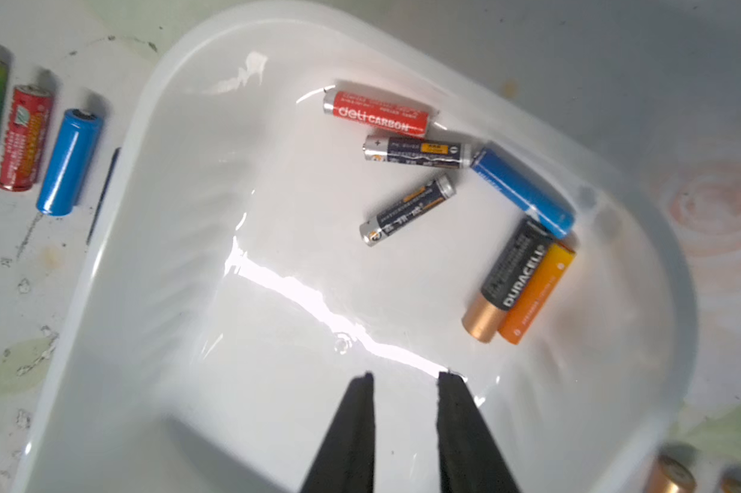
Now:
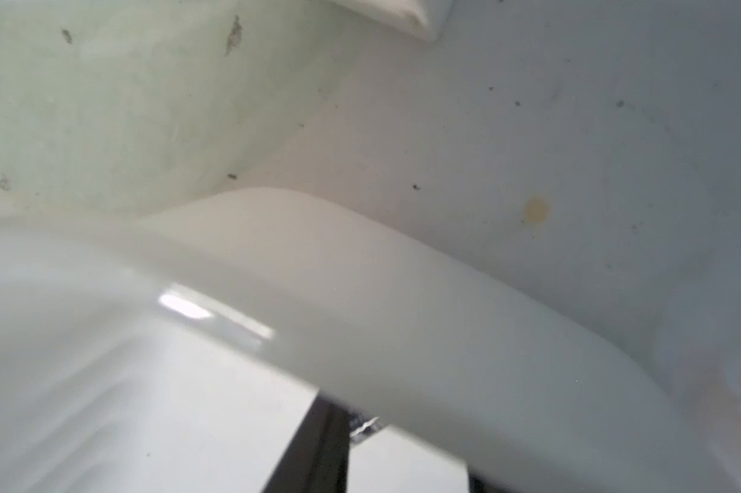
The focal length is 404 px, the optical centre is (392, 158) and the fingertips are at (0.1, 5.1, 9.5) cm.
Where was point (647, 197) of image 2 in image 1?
[576, 83]
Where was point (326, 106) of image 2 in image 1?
[384, 18]
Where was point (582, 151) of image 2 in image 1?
[538, 52]
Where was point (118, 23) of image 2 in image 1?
out of view
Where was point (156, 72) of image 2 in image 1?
out of view
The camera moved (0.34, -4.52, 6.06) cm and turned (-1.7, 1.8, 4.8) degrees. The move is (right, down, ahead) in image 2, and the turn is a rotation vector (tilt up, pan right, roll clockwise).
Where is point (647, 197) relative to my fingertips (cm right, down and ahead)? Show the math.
In image 1: (576, 83)
Lens distortion: small, but non-square pixels can throw off triangulation
Depth ≈ 9.4 cm
Right of the camera = (x − centre x) × depth / focal length = (647 − 392) × 9.4 / 404 = 5.9 cm
Down from the camera = (y − centre y) × depth / focal length = (197 − 158) × 9.4 / 404 = 0.9 cm
From the fingertips = (right, down, depth) − fingertips = (5.9, 0.9, 9.4) − (0.1, 5.1, 9.5) = (5.8, -4.2, -0.1) cm
Is that point where the fingertips would close? no
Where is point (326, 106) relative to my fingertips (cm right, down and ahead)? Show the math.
In image 1: (384, 18)
Lens distortion: small, but non-square pixels can throw off triangulation
Depth ≈ 10.3 cm
Right of the camera = (x − centre x) × depth / focal length = (326 − 392) × 10.3 / 404 = -1.7 cm
Down from the camera = (y − centre y) × depth / focal length = (106 − 158) × 10.3 / 404 = -1.3 cm
From the fingertips = (right, down, depth) − fingertips = (-1.7, -1.3, 10.3) − (0.1, 5.1, 9.5) = (-1.8, -6.4, 0.8) cm
Is that point where the fingertips would close? no
